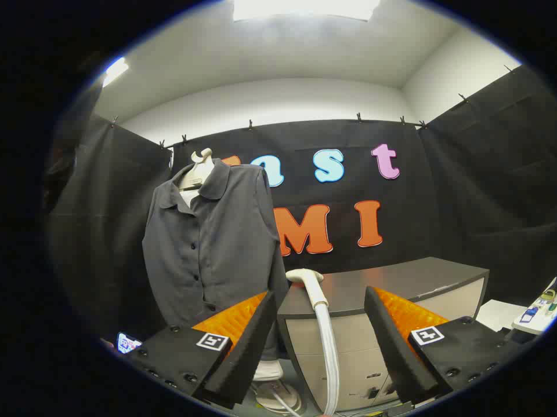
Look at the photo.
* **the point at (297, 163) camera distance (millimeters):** 1232
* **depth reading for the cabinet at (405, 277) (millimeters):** 440
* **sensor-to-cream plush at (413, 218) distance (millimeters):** not in this picture
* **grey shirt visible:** yes
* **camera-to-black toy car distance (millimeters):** not visible
